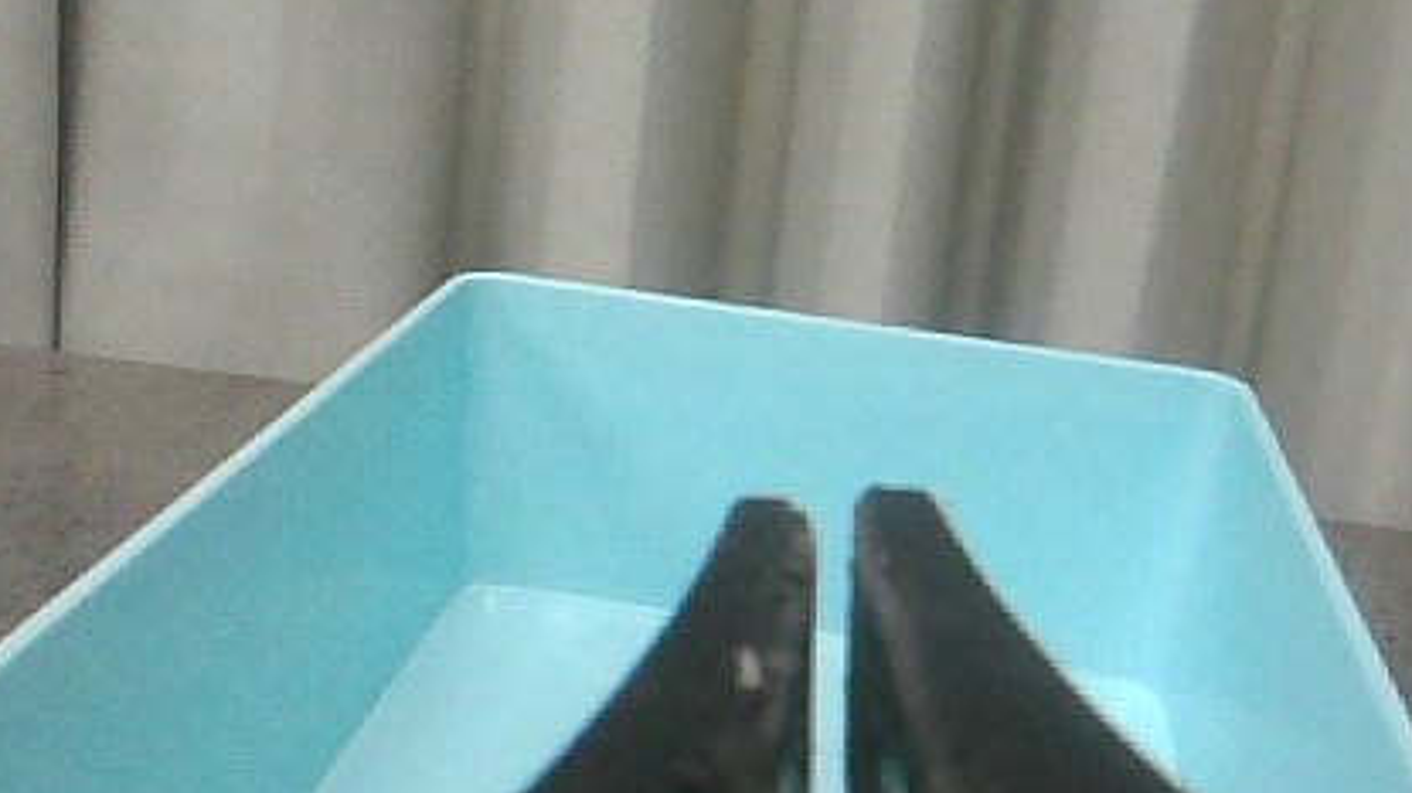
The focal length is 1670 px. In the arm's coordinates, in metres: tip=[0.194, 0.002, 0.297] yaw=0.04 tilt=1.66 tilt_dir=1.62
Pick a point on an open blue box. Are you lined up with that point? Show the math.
Open blue box: at (1168, 559)
Spot straight below the gripper: below the picture
Gap right in the picture ≈ 0.136 m
Gap up in the picture ≈ 0.348 m
Picture right, in the arm's axes = (cos(yaw), sin(yaw)) = (cos(0.04), sin(0.04)) = (0.999, 0.040)
Picture up, in the arm's axes = (-sin(yaw), cos(yaw)) = (-0.040, 0.999)
Move = gap right · picture right + gap up · picture up = 0.136 · (0.999, 0.040) + 0.348 · (-0.040, 0.999) = (0.122, 0.353) m
New position = tip + move = (0.194, 0.002) + (0.122, 0.353) = (0.316, 0.355) m
Length of the move = √(0.122² + 0.353²) = 0.373 m
Lined up (within 0.02 m)? 0.373 ≥ 0.02, so no
